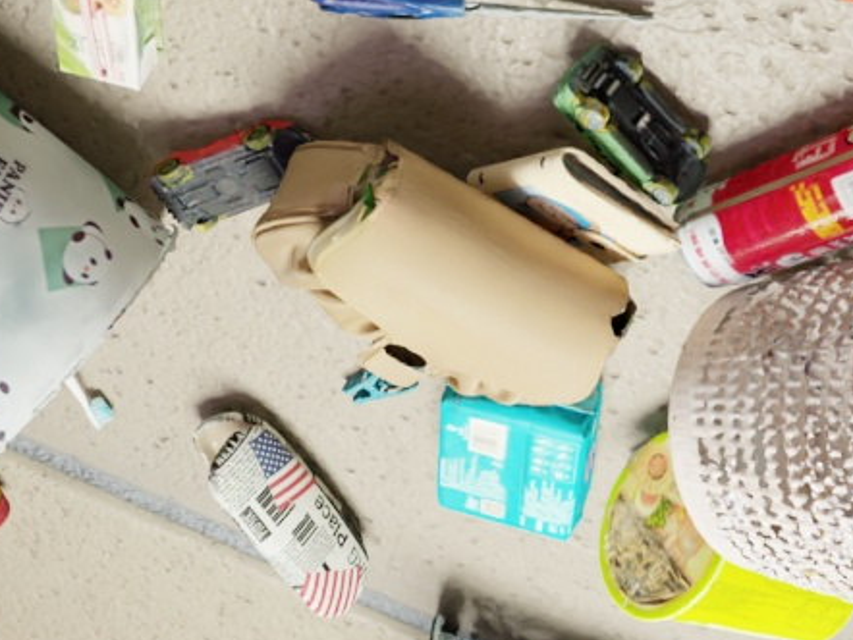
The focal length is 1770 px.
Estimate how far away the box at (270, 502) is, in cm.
122.1
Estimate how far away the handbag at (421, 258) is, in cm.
96.4
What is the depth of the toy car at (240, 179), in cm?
103.8
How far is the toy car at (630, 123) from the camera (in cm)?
89.4
